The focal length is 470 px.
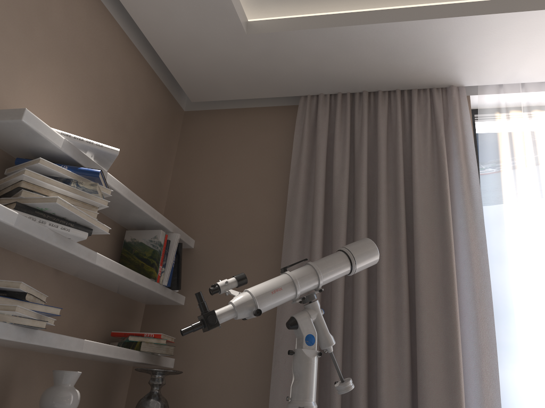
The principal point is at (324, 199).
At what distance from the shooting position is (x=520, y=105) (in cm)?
264

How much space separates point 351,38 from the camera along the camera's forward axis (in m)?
2.42

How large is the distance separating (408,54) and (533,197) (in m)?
1.01

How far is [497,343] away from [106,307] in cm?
187

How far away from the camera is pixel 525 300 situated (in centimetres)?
221

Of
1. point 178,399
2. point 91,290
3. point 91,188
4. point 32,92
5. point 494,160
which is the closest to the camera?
point 91,188

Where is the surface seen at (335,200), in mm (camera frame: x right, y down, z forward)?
(59, 6, 2522)

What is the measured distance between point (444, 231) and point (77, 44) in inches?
75.5

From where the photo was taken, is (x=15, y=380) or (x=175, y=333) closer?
(x=15, y=380)

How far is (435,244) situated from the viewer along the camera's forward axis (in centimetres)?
233

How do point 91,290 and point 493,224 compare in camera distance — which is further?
point 493,224

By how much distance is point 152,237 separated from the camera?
91.2 inches

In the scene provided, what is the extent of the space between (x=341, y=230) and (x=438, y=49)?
3.55 ft

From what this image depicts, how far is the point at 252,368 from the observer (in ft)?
7.77

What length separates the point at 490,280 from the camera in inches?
88.2

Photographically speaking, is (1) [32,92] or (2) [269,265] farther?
(2) [269,265]

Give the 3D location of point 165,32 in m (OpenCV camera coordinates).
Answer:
(-0.83, -0.88, 2.45)

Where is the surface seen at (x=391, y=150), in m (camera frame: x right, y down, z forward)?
(0.39, -0.28, 2.66)

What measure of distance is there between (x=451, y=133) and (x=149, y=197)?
1752mm

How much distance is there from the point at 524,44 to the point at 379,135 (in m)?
0.87

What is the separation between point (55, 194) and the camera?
165 cm

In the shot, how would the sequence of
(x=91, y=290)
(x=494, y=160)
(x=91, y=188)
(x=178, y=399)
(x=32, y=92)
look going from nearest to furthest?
(x=91, y=188) < (x=32, y=92) < (x=91, y=290) < (x=178, y=399) < (x=494, y=160)

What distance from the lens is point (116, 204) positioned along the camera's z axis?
6.98 feet
